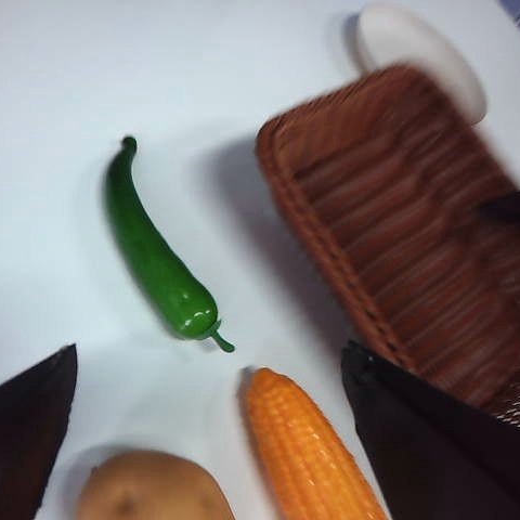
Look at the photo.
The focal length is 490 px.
A point further along the ray from the bumpy orange-yellow corn past the tan potato lies on which side of the tan potato, right or left?
[A] right
[B] left
Answer:
[B]
In the camera's view, which direction should the gripper travel to get farther from the bumpy orange-yellow corn, right or left?
[A] right
[B] left
Answer:
[B]
Swinging the camera to the right, is the tan potato lost from view later or earlier than the middle of the current shot?
[A] later
[B] earlier
Answer:
[B]
